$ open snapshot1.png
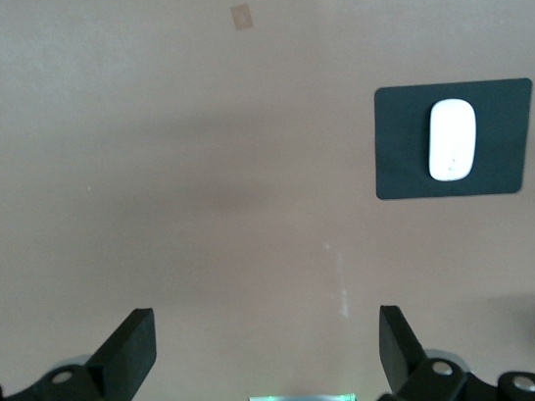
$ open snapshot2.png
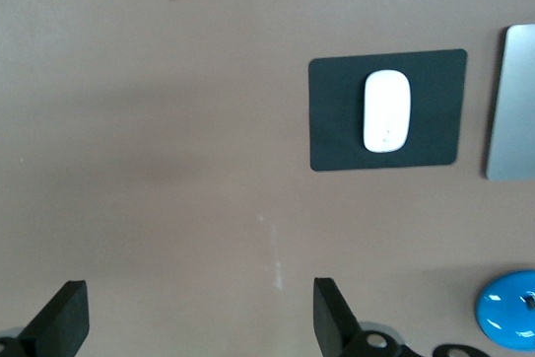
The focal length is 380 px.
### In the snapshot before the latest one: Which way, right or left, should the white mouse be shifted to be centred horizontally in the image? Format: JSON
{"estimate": "left"}

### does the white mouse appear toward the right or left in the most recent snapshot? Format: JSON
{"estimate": "right"}

